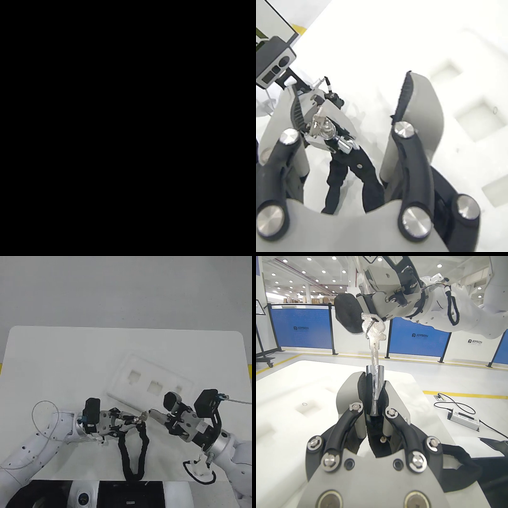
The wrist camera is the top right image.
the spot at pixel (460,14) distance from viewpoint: 38.1 cm
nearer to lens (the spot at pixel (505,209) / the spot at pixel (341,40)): the spot at pixel (505,209)
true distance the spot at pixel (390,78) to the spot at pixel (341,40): 26.1 cm
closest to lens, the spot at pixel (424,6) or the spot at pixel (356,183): the spot at pixel (356,183)
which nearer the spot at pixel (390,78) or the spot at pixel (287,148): the spot at pixel (287,148)
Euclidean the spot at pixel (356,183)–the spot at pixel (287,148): 29.0 cm
